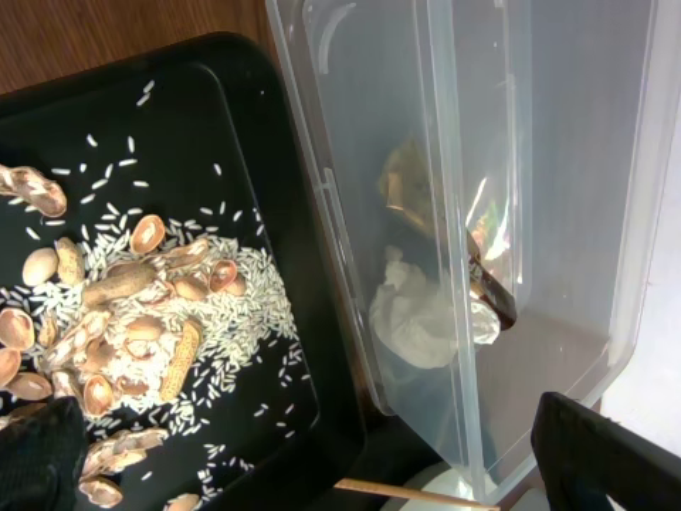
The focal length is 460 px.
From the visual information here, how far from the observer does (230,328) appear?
257 mm

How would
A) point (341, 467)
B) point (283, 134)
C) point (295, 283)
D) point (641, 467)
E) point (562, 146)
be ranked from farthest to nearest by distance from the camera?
point (562, 146), point (341, 467), point (295, 283), point (283, 134), point (641, 467)

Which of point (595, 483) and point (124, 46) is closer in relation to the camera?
point (595, 483)

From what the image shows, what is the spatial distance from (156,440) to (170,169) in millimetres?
150

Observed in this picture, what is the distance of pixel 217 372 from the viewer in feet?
0.856

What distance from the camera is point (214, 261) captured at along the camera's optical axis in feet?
0.774

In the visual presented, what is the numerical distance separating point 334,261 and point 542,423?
198mm

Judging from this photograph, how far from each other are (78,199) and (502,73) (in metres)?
0.283

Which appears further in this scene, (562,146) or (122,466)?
(562,146)

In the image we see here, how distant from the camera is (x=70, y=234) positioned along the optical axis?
0.627 feet

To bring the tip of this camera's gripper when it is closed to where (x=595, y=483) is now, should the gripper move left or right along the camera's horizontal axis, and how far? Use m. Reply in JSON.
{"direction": "right", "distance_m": 0.050}

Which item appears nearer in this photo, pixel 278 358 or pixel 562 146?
pixel 278 358

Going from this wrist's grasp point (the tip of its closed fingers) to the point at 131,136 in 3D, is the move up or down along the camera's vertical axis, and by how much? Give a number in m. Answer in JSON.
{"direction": "up", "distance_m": 0.086}

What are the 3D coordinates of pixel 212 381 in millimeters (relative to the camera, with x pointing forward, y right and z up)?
(261, -74, -72)

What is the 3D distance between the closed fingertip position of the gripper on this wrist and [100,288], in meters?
0.149

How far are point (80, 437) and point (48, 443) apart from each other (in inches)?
0.51

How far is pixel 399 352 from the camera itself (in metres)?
0.306

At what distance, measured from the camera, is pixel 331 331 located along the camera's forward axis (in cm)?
30.1

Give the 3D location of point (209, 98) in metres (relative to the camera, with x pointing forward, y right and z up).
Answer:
(0.211, -0.061, 0.073)

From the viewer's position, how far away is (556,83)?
318mm

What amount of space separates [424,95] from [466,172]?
173mm

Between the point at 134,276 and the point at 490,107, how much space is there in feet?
0.858

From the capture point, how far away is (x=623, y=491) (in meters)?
0.072

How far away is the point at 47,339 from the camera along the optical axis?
0.196m

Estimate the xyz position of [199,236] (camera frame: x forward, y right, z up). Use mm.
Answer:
(228, -71, 10)

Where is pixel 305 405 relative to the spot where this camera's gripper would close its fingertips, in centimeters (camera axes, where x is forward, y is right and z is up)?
(22.0, -1.8, -6.9)

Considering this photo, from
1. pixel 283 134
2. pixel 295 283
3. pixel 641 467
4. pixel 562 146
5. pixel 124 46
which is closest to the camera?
pixel 641 467
